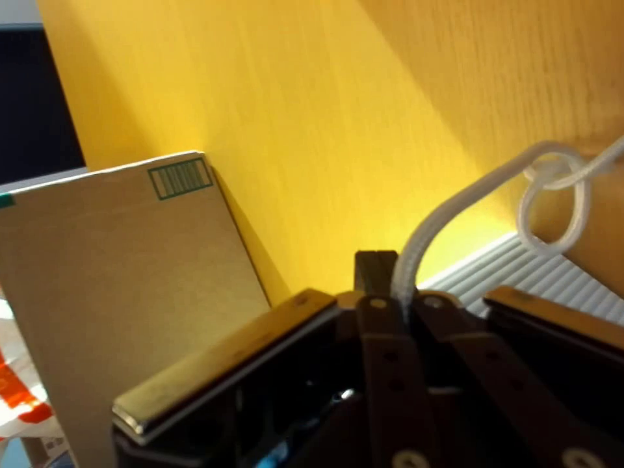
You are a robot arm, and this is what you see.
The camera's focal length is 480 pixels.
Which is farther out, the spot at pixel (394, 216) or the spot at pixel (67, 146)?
the spot at pixel (67, 146)
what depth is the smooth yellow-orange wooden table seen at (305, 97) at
approximately 18.3 inches
